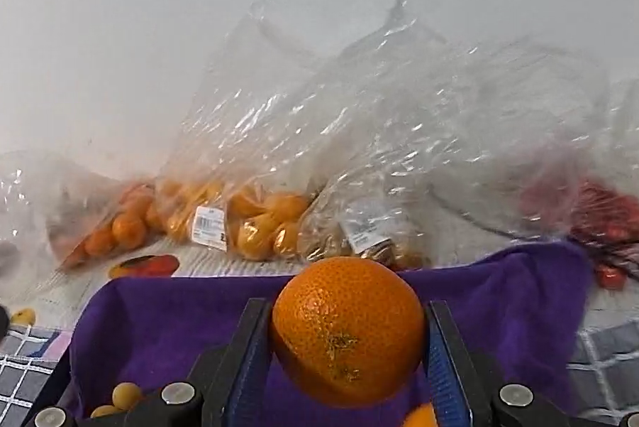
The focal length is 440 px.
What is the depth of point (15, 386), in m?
0.28
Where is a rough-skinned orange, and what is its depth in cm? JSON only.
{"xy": [347, 342], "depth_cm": 10.0}
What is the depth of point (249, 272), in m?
0.38
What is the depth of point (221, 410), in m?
0.07
